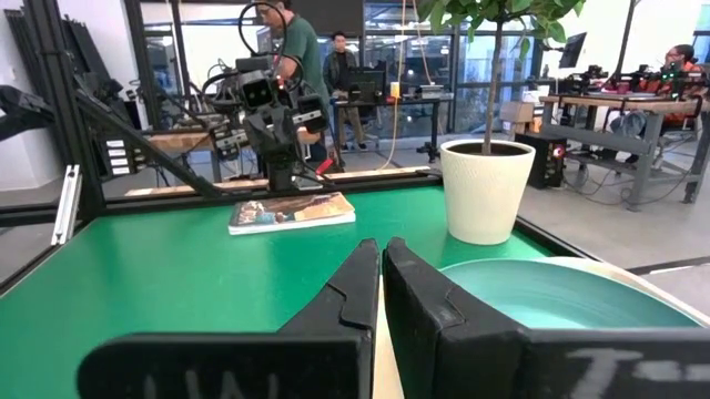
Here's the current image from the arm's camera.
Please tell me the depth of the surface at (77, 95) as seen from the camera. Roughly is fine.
67 cm.
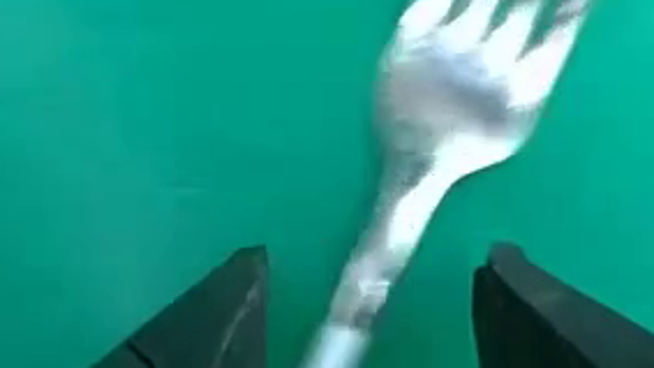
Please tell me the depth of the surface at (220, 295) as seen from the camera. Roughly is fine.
9 cm.
